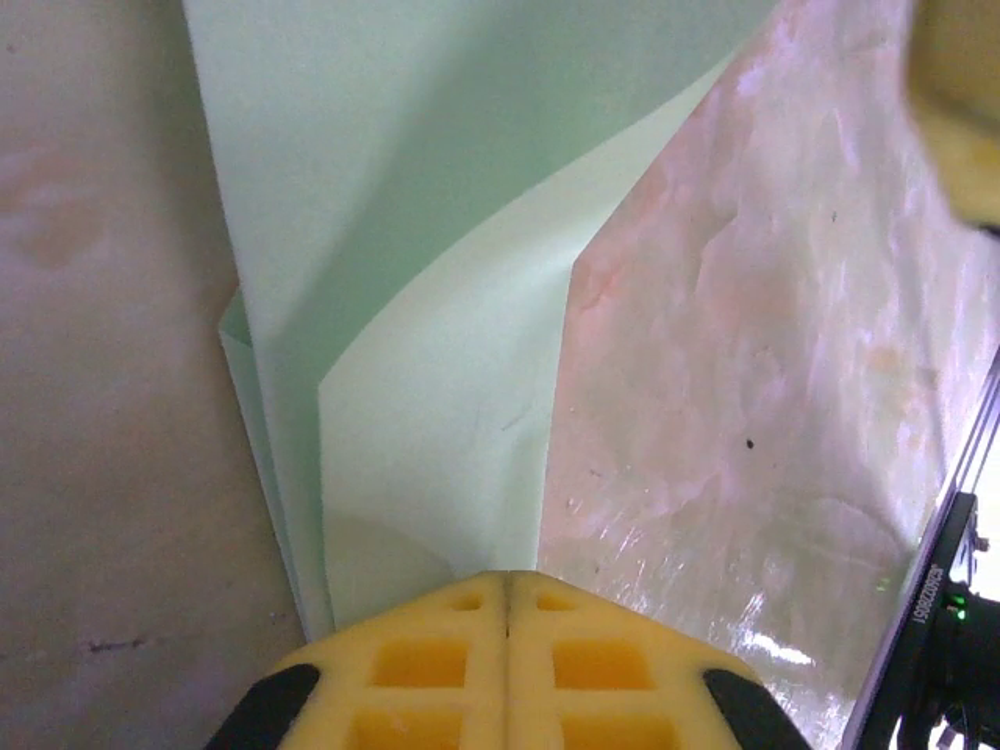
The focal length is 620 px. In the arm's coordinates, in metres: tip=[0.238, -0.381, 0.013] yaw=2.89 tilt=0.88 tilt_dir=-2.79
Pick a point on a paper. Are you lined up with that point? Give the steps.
Paper: at (422, 311)
Going straight down, the gripper lands at: (501, 564)
Offset right in the image ≈ -0.016 m
Offset up in the image ≈ 0.039 m
Image right, in the arm's axes = (cos(yaw), sin(yaw)) = (cos(2.89), sin(2.89)) = (-0.969, 0.249)
Image up, in the arm's axes = (-sin(yaw), cos(yaw)) = (-0.249, -0.969)
Move = offset right · image right + offset up · image up = -0.016 · (-0.969, 0.249) + 0.039 · (-0.249, -0.969) = (0.006, -0.042) m
New position = tip + move = (0.238, -0.381) + (0.006, -0.042) = (0.244, -0.423) m
Distance to move = √(0.006² + (-0.042)²) = 0.042 m
Lined up (within 0.02 m)? 0.042 ≥ 0.02, so no
